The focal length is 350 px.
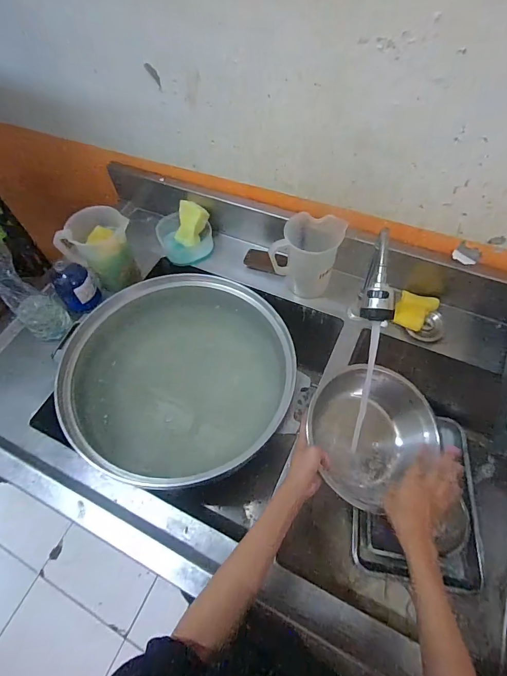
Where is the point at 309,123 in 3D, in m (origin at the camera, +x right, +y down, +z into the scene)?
(0.102, -0.390, 0.643)

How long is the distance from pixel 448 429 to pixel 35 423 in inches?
38.06

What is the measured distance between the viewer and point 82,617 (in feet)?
3.901

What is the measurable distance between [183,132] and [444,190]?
555mm

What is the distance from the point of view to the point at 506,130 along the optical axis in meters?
0.531

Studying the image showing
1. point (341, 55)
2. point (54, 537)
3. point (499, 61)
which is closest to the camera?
point (499, 61)

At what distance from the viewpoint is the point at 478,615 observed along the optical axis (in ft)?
2.386

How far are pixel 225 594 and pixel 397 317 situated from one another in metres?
0.609

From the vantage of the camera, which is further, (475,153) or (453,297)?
(453,297)

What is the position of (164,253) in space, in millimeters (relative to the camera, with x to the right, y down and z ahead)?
(-236, -224, 939)

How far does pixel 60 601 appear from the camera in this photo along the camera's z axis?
4.016ft

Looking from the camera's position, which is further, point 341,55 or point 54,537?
point 54,537

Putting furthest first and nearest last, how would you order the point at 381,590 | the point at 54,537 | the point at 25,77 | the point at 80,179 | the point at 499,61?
the point at 54,537 > the point at 25,77 > the point at 80,179 > the point at 381,590 > the point at 499,61

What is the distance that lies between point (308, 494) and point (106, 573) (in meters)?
1.122

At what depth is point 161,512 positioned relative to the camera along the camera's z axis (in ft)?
2.023

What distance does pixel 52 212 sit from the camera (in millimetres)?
904

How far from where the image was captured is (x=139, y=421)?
0.773 metres

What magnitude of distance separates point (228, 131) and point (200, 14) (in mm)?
189

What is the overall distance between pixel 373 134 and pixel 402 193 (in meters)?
0.127

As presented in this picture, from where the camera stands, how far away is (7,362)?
765 mm

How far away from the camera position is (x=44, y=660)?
3.713 feet

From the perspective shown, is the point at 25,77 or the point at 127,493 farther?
the point at 25,77

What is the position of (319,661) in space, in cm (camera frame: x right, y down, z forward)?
(9.4, 45.9, 50.0)
